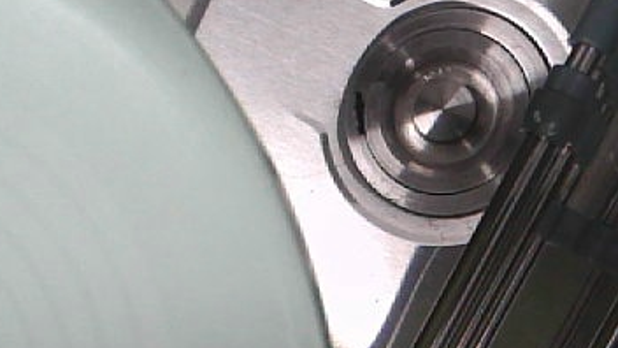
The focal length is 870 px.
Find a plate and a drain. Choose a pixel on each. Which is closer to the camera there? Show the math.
Plate: at (48, 308), depth ≈ 14.7 cm
Drain: at (427, 139), depth ≈ 47.8 cm
Comparison: 14.7 < 47.8
Answer: plate
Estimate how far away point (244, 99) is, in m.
0.514
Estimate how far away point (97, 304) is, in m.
0.144
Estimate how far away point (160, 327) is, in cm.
14.1
